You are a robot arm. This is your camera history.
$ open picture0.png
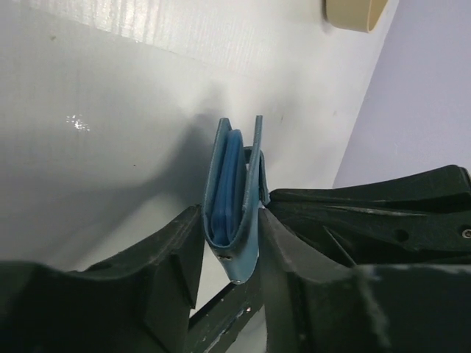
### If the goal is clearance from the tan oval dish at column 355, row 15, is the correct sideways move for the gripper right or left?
Left.

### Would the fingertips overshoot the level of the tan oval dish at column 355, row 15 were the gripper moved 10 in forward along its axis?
Yes.

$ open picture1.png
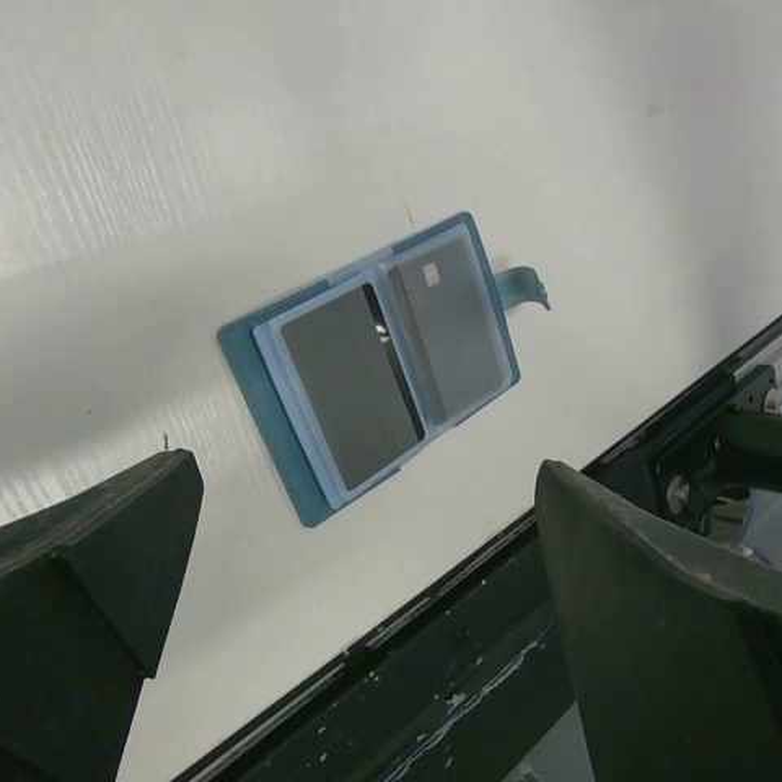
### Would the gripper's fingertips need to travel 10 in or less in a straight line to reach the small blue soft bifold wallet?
Yes.

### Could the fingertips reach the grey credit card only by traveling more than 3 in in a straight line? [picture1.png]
Yes.

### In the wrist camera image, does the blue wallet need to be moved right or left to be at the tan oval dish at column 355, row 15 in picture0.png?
Right.

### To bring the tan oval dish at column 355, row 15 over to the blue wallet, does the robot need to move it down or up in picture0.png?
Down.

